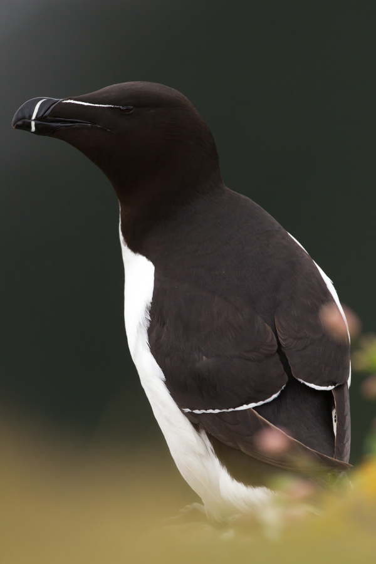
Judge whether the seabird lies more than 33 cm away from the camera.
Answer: Yes.
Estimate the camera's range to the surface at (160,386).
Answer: Around 64.3 cm.
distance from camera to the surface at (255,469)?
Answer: Looks like 60.2 cm.
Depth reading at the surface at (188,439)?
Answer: I'd estimate 64.6 cm.
